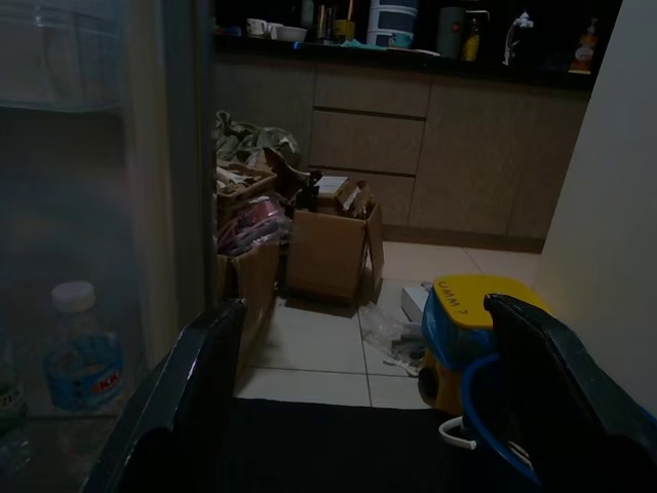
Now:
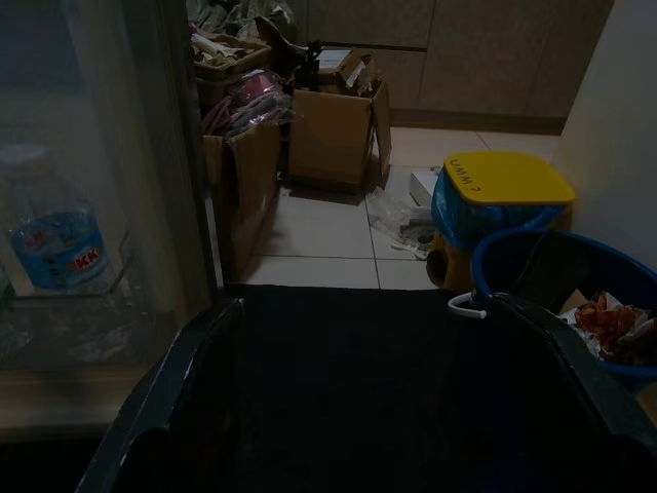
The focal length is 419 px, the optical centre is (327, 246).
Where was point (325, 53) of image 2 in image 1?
[325, 179]
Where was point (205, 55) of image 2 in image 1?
[219, 183]
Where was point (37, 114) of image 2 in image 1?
[88, 255]
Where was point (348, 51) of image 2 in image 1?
[345, 178]
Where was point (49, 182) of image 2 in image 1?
[89, 313]
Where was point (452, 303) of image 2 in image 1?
[443, 429]
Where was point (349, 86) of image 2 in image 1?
[345, 209]
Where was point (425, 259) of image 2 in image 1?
[416, 376]
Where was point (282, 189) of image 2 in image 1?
[278, 299]
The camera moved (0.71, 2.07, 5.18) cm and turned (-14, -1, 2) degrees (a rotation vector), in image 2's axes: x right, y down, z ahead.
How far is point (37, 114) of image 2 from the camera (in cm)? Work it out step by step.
Same point in image 1: (88, 255)
Lens distortion: small
Corrected for the turn = (88, 255) rotated by (14, 1, -2) degrees = (91, 160)
Parallax in x = 91 - 37 = 54 px
Pixels from centre = 91 - 327 = -236 px
Depth = (focal length * move right - pixels from centre * move ahead) / parallax = (419 * 0.71 - (-236) * 5.18) / 54 = (297.49 - (-1222.48)) / 54 = 1519.97 / 54 = 28.1 cm
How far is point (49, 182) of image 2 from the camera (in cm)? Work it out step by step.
Same point in image 1: (89, 313)
Lens distortion: small
Corrected for the turn = (89, 313) rotated by (14, 1, -2) degrees = (102, 218)
Parallax in x = 102 - 49 = 53 px
Pixels from centre = 102 - 327 = -225 px
Depth = (focal length * move right - pixels from centre * move ahead) / parallax = (419 * 0.71 - (-225) * 5.18) / 53 = (297.49 - (-1165.5)) / 53 = 1462.99 / 53 = 27.6 cm
